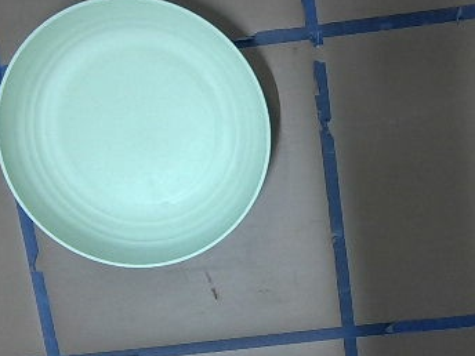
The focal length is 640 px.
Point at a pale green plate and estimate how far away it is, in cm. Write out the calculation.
Position in the image: (131, 149)
Edge pixels: (32, 32), (231, 231)
Size in the image = sqrt((231 - 32)^2 + (231 - 32)^2) = 281 px
Actual size: about 19.9 cm
Distance = focal length * actual size / size in the image = 640 * 19.9 / 281 = 45.3 cm
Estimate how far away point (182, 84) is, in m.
0.474
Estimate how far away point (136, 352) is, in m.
0.522
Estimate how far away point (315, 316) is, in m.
0.511
